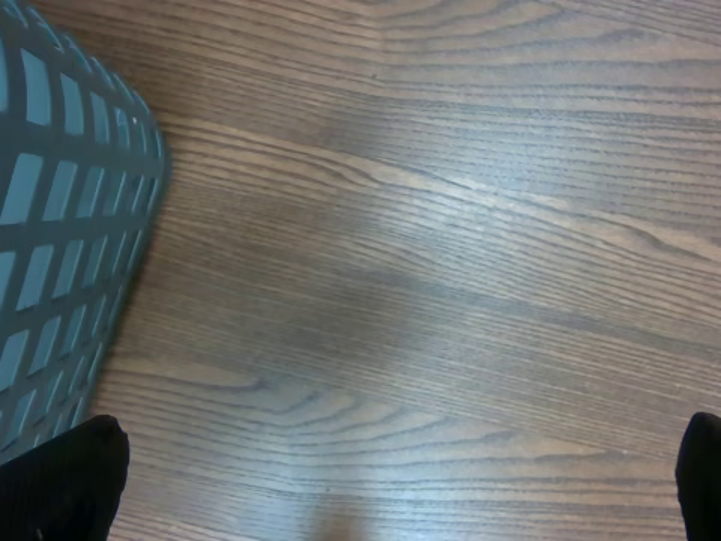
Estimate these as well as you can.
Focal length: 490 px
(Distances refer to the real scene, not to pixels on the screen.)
Q: What's the distance between pixel (628, 230) and pixel (253, 208)? Tell me briefly.
A: 25.4 cm or so.
Q: What's the distance between pixel (119, 110) and pixel (287, 238)? Tell me briefly.
A: 13.1 cm or so.
Q: What's the distance between pixel (78, 463) and pixel (651, 185)? Tell me briefly.
A: 34.9 cm or so.
Q: Find the distance between pixel (287, 238) and the camera. Tell me briefly.
A: 33.2 cm from the camera.
Q: In this picture, how far from the camera is pixel (628, 230)? Tell me briefly.
A: Maybe 32.1 cm.
Q: How far is pixel (119, 110) from me, looking through this camera? Tell me briefly.
A: Somewhere near 22.9 cm.
